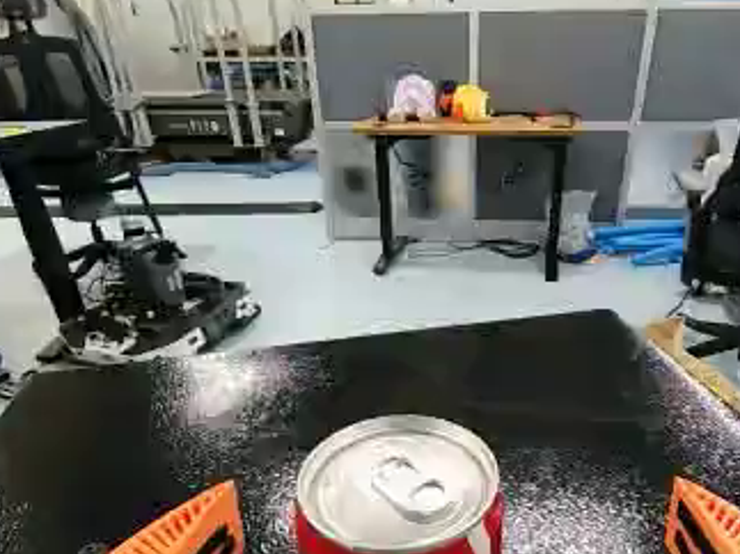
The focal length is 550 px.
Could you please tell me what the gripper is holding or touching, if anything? Nothing; its jaws are open
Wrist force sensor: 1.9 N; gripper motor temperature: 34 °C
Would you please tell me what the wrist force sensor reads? 1.9 N
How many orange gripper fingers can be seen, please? There are two orange gripper fingers in view.
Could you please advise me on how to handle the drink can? Grip it gently around the sides and keep it upright so that it doesn't dent or spill.
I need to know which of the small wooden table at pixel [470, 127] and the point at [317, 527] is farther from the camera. The small wooden table at pixel [470, 127].
